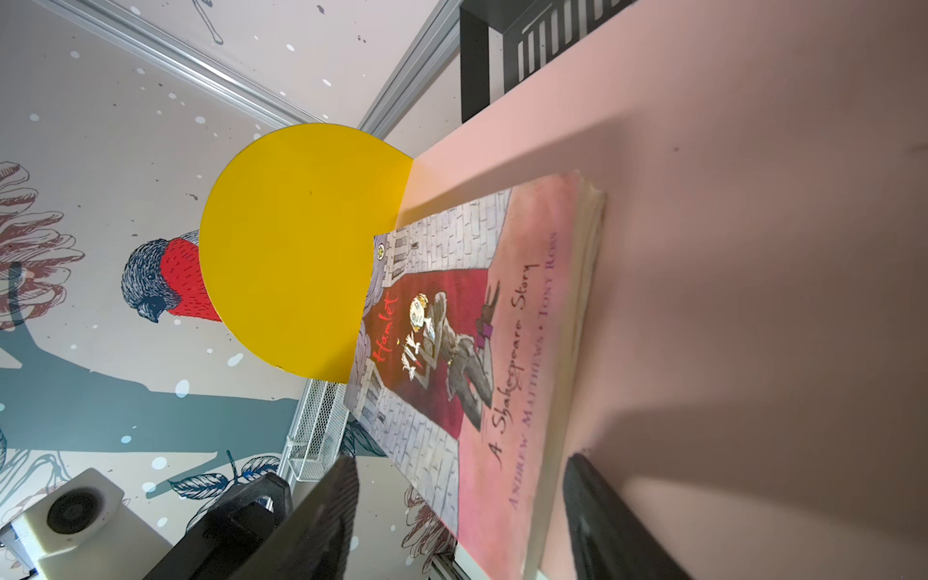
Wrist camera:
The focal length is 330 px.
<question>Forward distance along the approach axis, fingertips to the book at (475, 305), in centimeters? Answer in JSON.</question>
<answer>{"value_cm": 6.5}</answer>
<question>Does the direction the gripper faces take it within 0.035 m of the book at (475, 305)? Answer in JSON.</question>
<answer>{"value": true}</answer>
